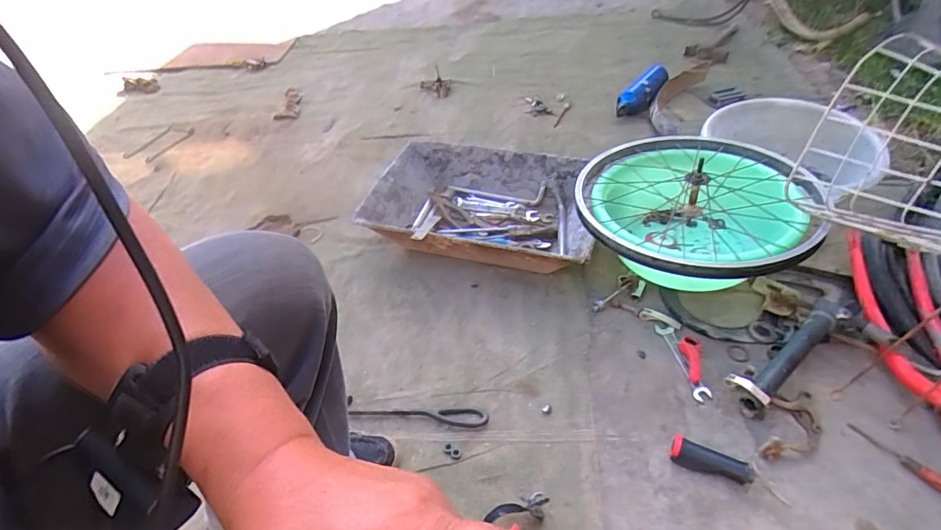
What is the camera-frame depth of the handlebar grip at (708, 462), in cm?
68.2
